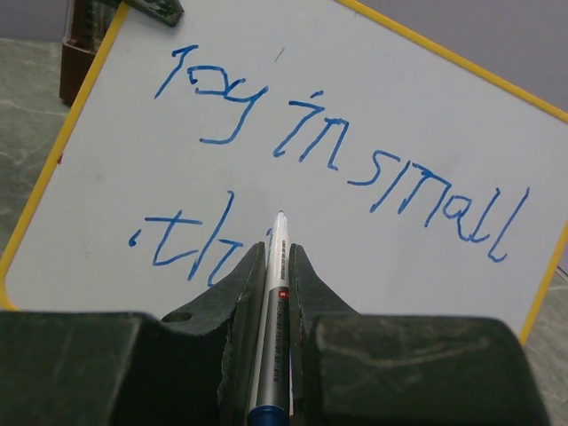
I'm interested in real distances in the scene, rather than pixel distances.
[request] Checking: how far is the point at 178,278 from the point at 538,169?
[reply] 26.8 cm
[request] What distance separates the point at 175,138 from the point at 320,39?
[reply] 11.8 cm
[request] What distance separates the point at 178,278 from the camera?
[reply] 22.6 cm
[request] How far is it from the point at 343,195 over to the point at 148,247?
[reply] 13.2 cm
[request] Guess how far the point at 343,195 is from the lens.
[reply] 23.8 cm
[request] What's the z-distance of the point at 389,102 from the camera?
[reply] 24.2 cm
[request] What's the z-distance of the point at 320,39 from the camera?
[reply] 23.5 cm
